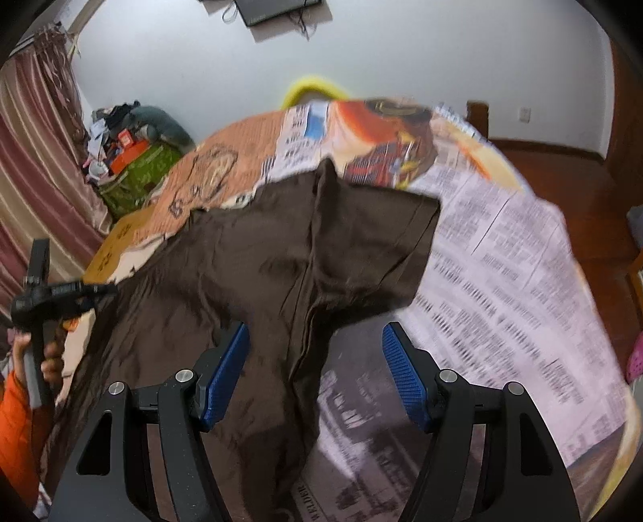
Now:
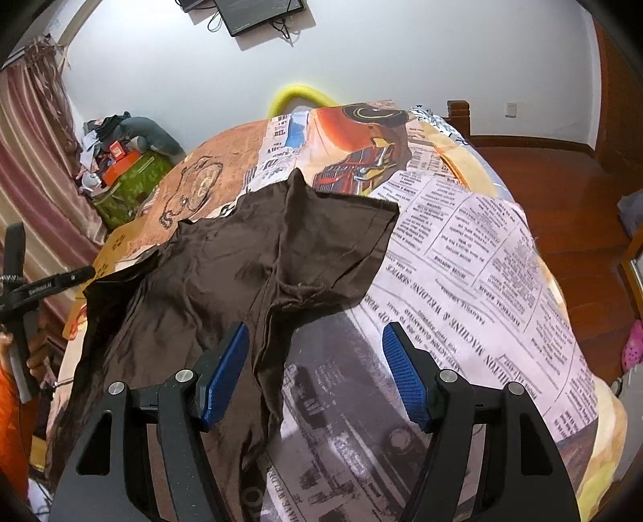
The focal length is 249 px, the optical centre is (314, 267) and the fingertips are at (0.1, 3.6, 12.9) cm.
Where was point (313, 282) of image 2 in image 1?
[359, 279]
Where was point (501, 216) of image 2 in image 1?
[542, 218]
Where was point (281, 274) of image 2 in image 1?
[319, 269]
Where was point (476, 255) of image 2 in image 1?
[524, 256]
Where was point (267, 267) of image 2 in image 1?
[302, 261]
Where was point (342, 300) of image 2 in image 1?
[392, 299]
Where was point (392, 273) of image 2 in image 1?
[440, 271]
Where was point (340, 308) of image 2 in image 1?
[389, 309]
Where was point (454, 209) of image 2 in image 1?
[500, 207]
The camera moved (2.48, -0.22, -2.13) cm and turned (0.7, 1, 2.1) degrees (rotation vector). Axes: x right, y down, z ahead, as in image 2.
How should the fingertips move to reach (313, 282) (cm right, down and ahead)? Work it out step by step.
Match in image 1: (359, 279)
Lens distortion: small
With the camera's turn undone = (359, 279) rotated by (-0.7, -1, -2.1) degrees = (355, 280)
Disparity in x = 355 - 313 = 42 px
Pixels from centre = 355 - 314 = 41 px
Depth = (focal length * move right - pixels from centre * move ahead) / disparity = (249 * 2.48 - 41 * (-2.13)) / 42 = (617.52 - (-87.33)) / 42 = 704.85 / 42 = 16.8 cm
Right of the camera = (x - centre x) * depth / focal length = (313 - 314) * 16.8 / 249 = -0.1 cm
Down from the camera = (y - centre y) * depth / focal length = (282 - 267) * 16.8 / 249 = 1.0 cm
From the fingertips = (right, down, depth) - fingertips = (-0.1, 1.0, 16.8) - (0.1, 3.6, 12.9) = (-0.2, -2.6, 3.9) cm
If I closed now, would that point be between the fingertips? no
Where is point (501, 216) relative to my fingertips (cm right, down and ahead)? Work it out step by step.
Match in image 1: (542, 218)
Lens distortion: too large to triangulate
Depth ≈ 15.4 cm
Right of the camera ≈ 14.9 cm
Down from the camera ≈ -4.0 cm
From the fingertips = (right, down, depth) - fingertips = (14.9, -4.0, 15.4) - (0.1, 3.6, 12.9) = (14.8, -7.6, 2.5) cm
If I closed now, would that point be between the fingertips? no
